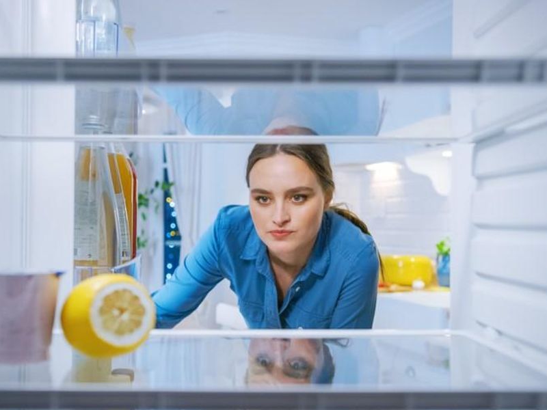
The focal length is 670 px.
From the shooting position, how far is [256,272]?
1693 millimetres

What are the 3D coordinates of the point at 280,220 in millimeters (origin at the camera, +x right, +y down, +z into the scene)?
(17, 37, 1618)

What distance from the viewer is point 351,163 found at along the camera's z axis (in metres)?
3.65

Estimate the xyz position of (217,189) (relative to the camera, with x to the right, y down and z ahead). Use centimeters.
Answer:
(-37, -10, 439)

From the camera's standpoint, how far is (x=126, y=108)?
119 centimetres

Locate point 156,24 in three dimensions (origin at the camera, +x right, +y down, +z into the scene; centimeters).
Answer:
(-70, -108, 396)

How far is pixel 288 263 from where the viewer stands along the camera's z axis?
167cm

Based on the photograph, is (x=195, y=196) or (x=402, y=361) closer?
(x=402, y=361)

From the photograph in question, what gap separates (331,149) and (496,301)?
2943mm

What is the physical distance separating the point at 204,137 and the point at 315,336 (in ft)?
1.13

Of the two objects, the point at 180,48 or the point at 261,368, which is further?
the point at 180,48

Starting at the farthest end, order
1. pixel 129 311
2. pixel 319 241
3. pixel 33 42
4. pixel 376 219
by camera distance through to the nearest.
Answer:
1. pixel 376 219
2. pixel 319 241
3. pixel 33 42
4. pixel 129 311

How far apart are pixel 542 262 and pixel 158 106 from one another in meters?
3.91

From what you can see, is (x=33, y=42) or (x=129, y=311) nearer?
(x=129, y=311)

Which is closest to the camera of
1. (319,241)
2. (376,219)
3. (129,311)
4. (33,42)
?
(129,311)

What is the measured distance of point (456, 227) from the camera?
107 centimetres

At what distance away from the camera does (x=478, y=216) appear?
0.98 metres

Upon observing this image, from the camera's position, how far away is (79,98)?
47.4 inches

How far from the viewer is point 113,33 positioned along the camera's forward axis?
1149mm

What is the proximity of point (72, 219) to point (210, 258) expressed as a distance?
66 cm

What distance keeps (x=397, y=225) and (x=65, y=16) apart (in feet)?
9.50

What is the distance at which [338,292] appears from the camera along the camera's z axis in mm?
1568

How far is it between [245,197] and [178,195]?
0.46 metres
